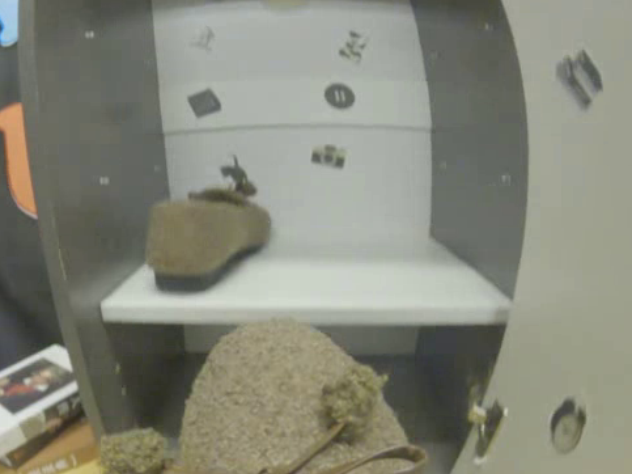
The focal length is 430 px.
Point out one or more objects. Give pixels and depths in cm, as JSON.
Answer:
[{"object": "cabinet", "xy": [80, 156], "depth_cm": 31.6}, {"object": "shelf", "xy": [343, 291], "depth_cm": 38.3}]

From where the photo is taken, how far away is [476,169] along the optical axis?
436 millimetres

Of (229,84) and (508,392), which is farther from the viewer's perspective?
(229,84)

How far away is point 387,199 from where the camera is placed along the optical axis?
22.99 inches

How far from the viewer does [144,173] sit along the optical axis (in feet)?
1.521

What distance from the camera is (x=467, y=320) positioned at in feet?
1.136

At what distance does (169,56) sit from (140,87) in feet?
0.324

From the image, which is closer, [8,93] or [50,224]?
[50,224]

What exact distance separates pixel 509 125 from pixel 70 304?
0.418 metres

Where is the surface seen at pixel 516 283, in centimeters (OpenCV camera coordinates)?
(17.3, 3.5, 33.7)

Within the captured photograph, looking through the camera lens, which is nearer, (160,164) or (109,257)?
(109,257)

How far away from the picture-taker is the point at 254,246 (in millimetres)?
505

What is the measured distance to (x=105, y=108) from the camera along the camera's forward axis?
0.364 metres

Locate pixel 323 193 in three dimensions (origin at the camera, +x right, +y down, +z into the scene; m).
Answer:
(0.012, -0.068, 0.577)

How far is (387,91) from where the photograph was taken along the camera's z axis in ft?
1.793

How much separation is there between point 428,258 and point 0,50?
0.987 m

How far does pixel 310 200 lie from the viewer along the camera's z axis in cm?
57.8

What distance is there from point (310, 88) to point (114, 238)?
0.339 metres
